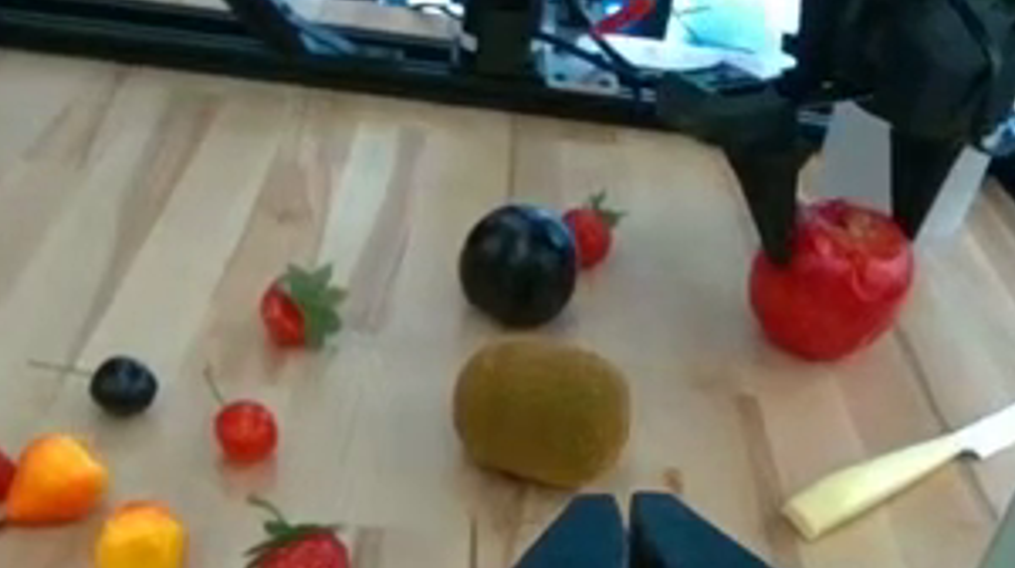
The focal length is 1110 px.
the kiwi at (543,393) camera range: 43.2 cm.
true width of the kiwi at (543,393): 7.1 cm.
